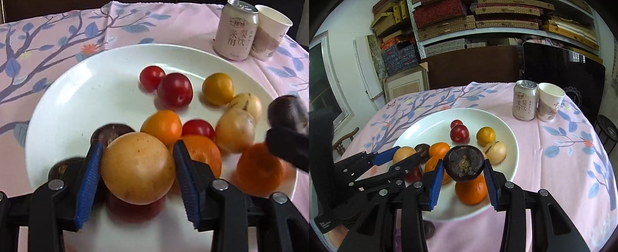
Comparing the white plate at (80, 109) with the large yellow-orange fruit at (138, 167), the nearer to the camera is the large yellow-orange fruit.
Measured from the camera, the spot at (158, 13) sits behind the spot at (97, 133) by 22.3 cm.
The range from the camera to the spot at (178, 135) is 17.4 cm.
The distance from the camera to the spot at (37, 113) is 17.0 cm.
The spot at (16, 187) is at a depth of 15.5 cm.
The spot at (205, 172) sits 9.6 cm from the camera.
